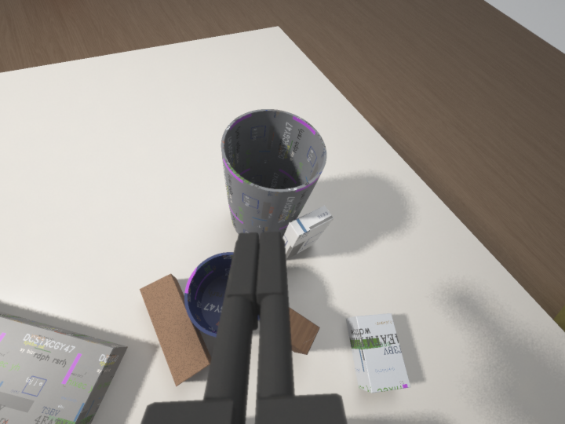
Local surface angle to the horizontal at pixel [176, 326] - 0°
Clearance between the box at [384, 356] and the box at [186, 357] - 17.6 cm
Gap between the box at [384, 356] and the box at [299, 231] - 11.1 cm
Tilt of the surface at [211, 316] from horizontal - 0°
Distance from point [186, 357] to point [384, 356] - 22.7 cm
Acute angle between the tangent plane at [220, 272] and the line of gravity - 5°
